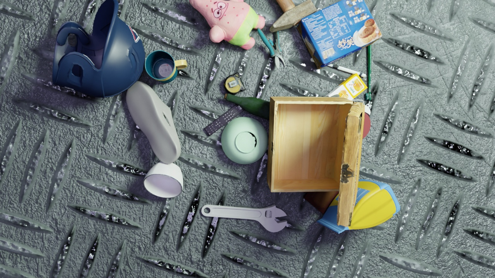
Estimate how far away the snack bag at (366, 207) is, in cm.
107.6
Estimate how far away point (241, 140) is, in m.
1.05
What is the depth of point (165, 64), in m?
1.00
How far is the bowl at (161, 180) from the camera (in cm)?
105.7
